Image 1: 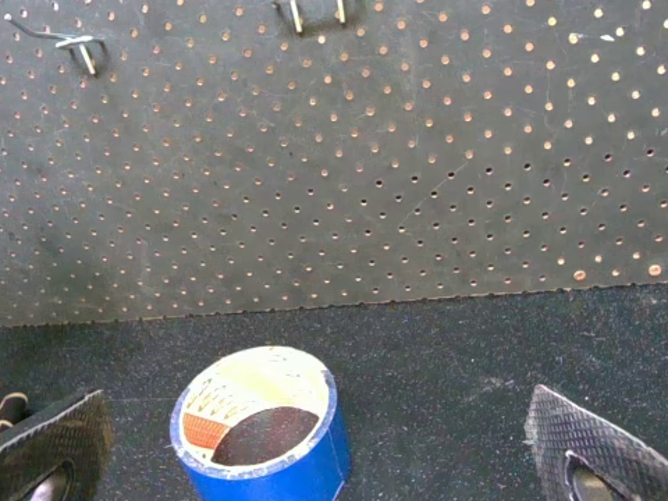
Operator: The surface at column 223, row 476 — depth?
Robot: 8.1 inches
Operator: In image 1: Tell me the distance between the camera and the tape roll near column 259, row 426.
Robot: 11.3 inches
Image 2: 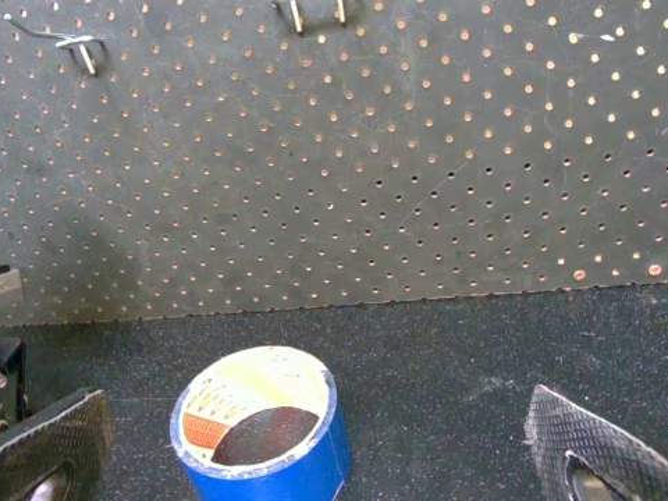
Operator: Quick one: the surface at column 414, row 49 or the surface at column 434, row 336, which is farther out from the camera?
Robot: the surface at column 434, row 336
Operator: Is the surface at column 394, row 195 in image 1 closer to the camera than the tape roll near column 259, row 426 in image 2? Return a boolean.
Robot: false
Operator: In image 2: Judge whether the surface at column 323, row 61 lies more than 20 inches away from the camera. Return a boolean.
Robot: false
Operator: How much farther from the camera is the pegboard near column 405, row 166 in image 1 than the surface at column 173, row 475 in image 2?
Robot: 2.3 inches
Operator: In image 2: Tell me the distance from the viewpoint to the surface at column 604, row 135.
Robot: 11.9 inches
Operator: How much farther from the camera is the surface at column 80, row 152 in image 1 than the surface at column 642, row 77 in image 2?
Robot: 2.6 inches
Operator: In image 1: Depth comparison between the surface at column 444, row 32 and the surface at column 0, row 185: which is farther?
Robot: the surface at column 0, row 185
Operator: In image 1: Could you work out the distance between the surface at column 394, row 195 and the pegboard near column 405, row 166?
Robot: 0.9 inches
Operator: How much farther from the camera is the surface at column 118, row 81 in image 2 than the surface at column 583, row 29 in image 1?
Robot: 1.8 inches
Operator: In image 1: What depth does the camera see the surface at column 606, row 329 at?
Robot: 12.4 inches
